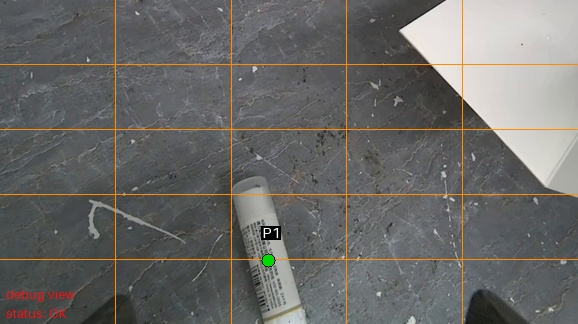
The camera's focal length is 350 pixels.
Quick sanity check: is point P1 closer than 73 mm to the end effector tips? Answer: Nope
